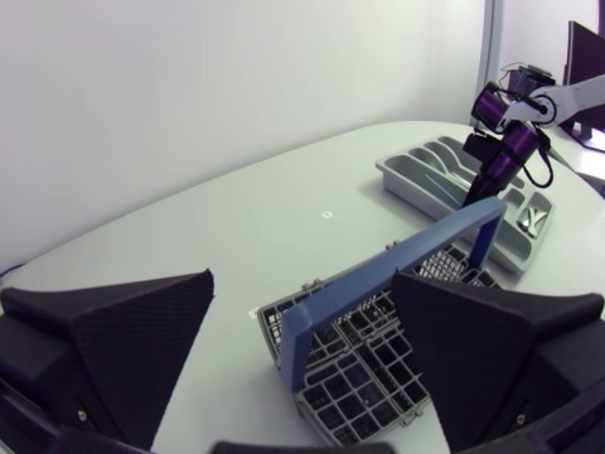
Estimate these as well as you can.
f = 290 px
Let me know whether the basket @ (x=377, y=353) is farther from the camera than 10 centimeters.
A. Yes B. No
A.
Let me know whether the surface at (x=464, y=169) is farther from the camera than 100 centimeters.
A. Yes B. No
B.
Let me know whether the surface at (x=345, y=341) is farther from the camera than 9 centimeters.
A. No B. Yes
B.
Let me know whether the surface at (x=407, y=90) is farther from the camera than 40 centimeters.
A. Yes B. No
A.
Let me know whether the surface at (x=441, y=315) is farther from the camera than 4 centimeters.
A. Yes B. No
A.
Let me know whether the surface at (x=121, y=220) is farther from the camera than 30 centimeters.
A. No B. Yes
B.
